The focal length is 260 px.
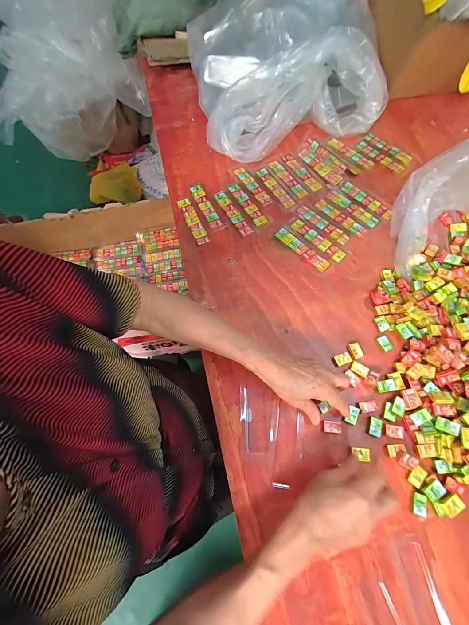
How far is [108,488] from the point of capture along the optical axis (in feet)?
0.844

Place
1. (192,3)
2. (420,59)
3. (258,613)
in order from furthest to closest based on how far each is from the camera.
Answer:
1. (192,3)
2. (420,59)
3. (258,613)

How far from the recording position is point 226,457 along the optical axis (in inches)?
14.51

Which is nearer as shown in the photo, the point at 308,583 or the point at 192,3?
the point at 308,583

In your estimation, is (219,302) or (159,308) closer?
(159,308)

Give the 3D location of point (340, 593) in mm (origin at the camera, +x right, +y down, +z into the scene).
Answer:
(130, 345, 313)

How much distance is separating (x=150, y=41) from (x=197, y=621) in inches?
49.92

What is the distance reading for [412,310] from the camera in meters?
0.412

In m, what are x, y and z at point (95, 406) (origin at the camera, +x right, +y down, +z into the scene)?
(-0.138, 0.093, 0.253)

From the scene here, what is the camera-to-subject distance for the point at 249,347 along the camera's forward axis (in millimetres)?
346

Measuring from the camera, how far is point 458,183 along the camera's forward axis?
18.85 inches

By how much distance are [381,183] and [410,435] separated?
1.650ft

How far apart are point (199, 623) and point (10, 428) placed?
258 mm

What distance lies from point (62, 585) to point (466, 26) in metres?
1.017

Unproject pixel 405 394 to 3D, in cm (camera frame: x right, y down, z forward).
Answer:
(25.4, 12.2, 37.9)

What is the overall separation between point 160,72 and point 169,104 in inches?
5.39

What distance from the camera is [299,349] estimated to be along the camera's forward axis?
1.396 ft

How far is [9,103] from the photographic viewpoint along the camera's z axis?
1.101 meters

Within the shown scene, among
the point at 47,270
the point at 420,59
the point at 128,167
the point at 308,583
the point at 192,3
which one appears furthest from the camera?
the point at 128,167

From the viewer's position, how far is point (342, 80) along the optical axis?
53.3 centimetres

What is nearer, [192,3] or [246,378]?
[246,378]

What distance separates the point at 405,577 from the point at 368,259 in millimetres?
463

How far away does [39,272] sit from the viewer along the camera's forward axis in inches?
8.76
